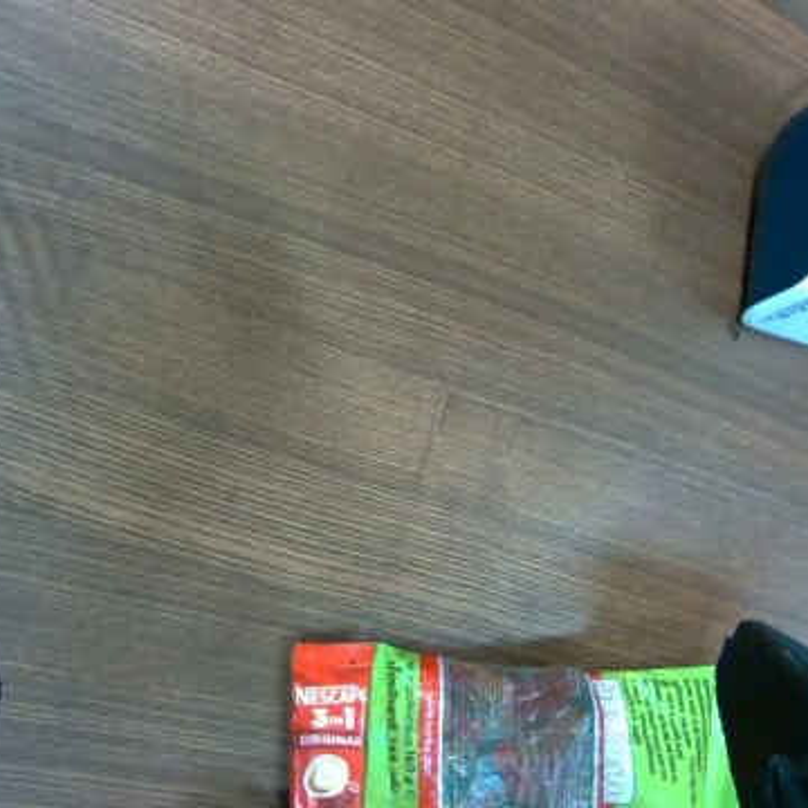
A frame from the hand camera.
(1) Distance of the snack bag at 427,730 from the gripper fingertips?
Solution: That's about 23.8 cm.
